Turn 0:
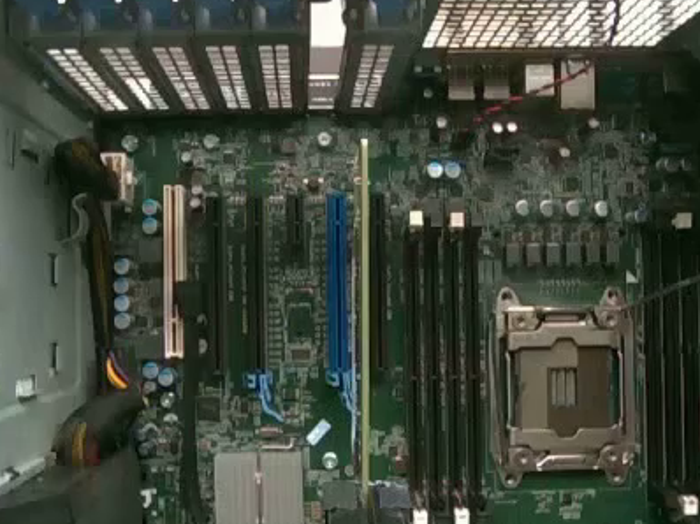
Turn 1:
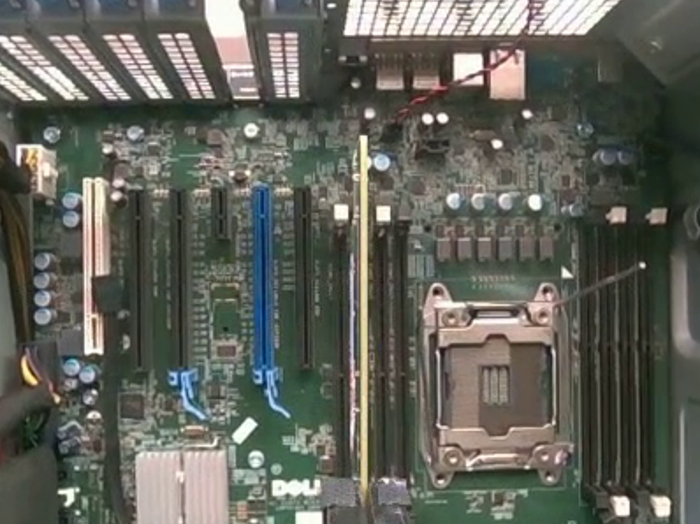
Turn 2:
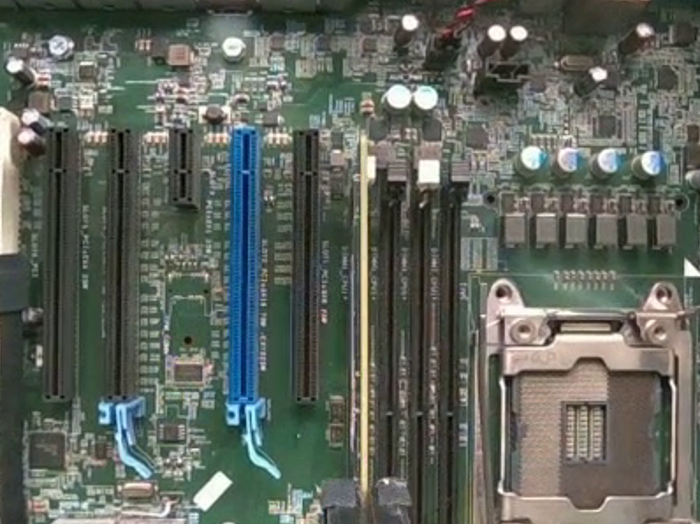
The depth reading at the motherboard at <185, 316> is 23cm.
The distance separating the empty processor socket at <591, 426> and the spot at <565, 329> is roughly 3cm.
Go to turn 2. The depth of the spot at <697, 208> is 25cm.
